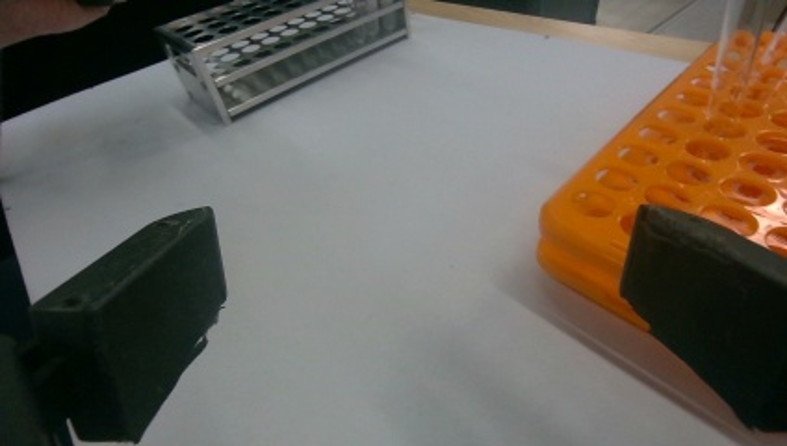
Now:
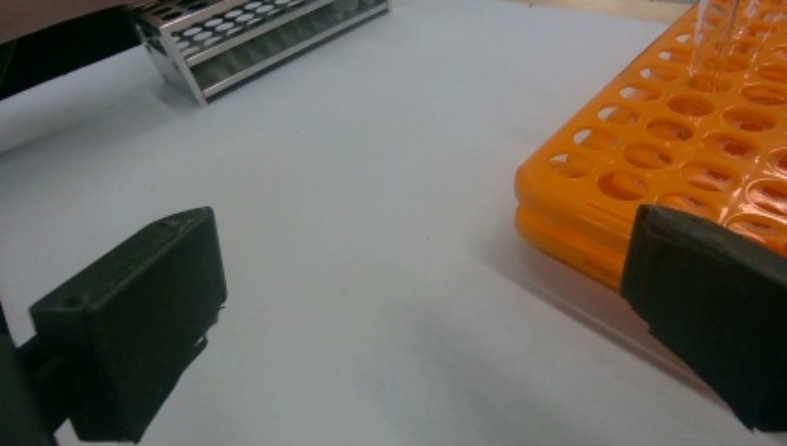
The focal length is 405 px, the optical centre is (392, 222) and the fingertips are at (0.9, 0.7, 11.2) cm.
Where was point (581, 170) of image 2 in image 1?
[603, 209]
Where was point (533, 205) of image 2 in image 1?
[556, 240]
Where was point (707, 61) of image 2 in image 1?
[723, 105]
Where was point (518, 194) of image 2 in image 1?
[542, 228]
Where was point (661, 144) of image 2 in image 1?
[680, 186]
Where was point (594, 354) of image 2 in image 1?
[615, 387]
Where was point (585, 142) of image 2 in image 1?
[606, 181]
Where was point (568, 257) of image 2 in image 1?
[590, 292]
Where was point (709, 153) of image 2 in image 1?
[727, 198]
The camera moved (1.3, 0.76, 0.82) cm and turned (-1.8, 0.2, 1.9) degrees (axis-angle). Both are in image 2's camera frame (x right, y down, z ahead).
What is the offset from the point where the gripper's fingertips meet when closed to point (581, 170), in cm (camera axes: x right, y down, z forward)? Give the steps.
Match in image 1: (603, 209)
Lens distortion: small
Corrected for the turn = (603, 209) rotated by (1.8, -0.2, -1.9) degrees = (601, 189)
Parallax in x = 601 - 581 = 20 px
Pixels from centre = 601 - 392 = 209 px
Depth = (focal length × move right - pixels from centre × move ahead) / parallax = (405 × 1.3 - 209 × 0.82) / 20 = (526.5 - 171.38) / 20 = 355.12 / 20 = 17.8 cm
Right of the camera = (x - centre x) × depth / focal length = (581 - 392) × 17.8 / 405 = 8.3 cm
Down from the camera = (y - centre y) × depth / focal length = (170 - 222) × 17.8 / 405 = -2.3 cm
From the fingertips = (right, down, depth) - fingertips = (8.3, -2.3, 17.8) - (0.9, 0.7, 11.2) = (7.4, -3.0, 6.6) cm
Between the fingers? no
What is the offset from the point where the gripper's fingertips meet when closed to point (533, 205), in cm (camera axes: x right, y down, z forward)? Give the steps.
Match in image 1: (556, 240)
Lens distortion: small
Corrected for the turn = (556, 240) rotated by (1.8, -0.2, -1.9) degrees = (555, 222)
Parallax in x = 555 - 533 = 22 px
Pixels from centre = 555 - 392 = 163 px
Depth = (focal length × move right - pixels from centre × move ahead) / parallax = (405 × 1.3 - 163 × 0.82) / 22 = (526.5 - 133.66) / 22 = 392.84 / 22 = 17.9 cm
Right of the camera = (x - centre x) × depth / focal length = (533 - 392) × 17.9 / 405 = 6.2 cm
Down from the camera = (y - centre y) × depth / focal length = (205 - 222) × 17.9 / 405 = -0.8 cm
From the fingertips = (right, down, depth) - fingertips = (6.2, -0.8, 17.9) - (0.9, 0.7, 11.2) = (5.3, -1.5, 6.7) cm
Between the fingers? no
